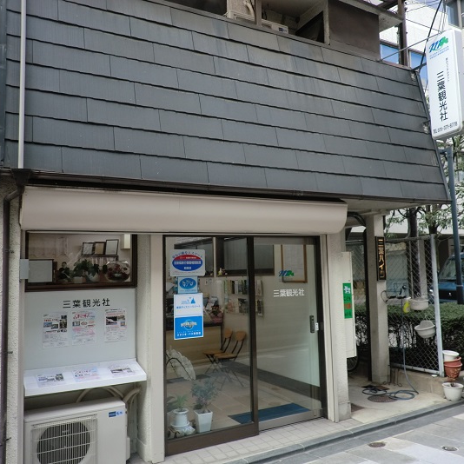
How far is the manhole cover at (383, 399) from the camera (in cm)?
575.2
